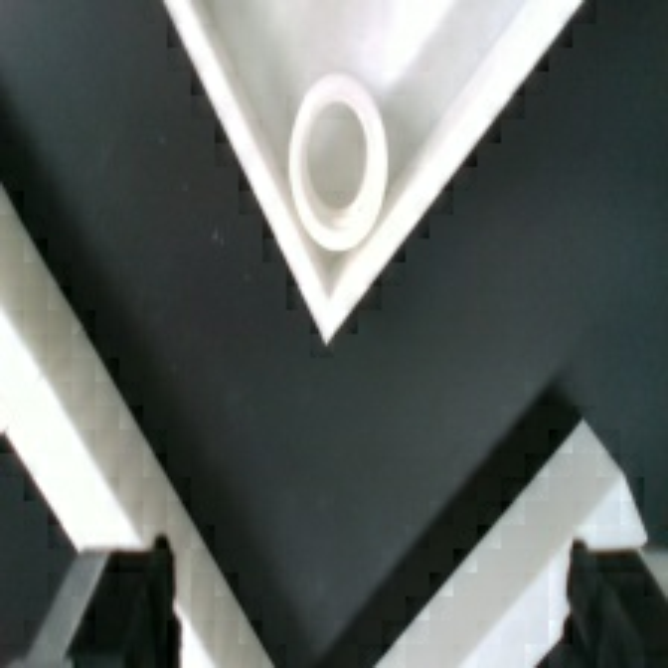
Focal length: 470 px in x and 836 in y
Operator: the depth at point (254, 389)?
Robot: 19.6 centimetres.
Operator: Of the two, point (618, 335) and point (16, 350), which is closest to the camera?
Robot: Point (16, 350).
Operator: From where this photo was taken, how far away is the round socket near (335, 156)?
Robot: 17.8 centimetres.
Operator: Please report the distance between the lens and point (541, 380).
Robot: 20.0 centimetres.
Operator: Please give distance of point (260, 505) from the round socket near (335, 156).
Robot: 9.0 centimetres.
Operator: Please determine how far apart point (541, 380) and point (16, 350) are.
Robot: 20.1 centimetres.
